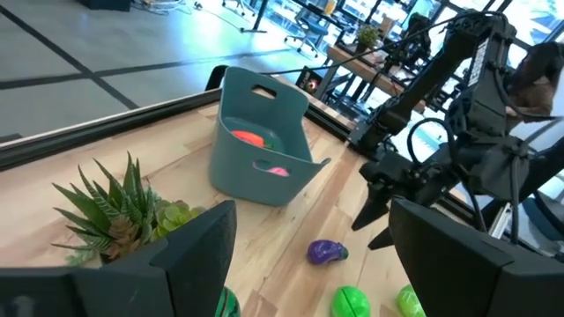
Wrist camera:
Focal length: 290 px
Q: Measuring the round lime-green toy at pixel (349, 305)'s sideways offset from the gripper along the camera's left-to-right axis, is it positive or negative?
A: Positive
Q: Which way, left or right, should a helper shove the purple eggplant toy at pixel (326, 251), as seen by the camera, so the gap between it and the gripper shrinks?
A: Left
